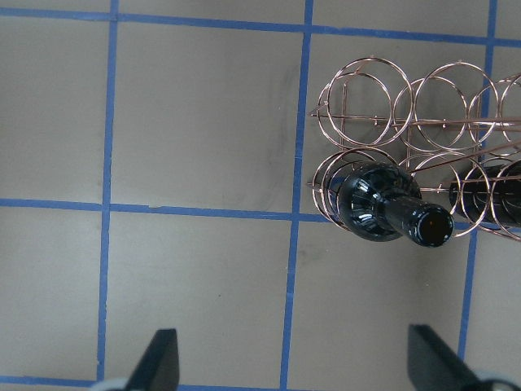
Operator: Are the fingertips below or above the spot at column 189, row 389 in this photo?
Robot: Above
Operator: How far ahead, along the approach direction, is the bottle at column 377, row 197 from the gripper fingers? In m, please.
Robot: 0.154 metres
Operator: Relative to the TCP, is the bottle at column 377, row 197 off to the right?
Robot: Yes
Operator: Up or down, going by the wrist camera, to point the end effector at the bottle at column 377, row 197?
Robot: Up
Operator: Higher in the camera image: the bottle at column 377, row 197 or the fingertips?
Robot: The bottle at column 377, row 197
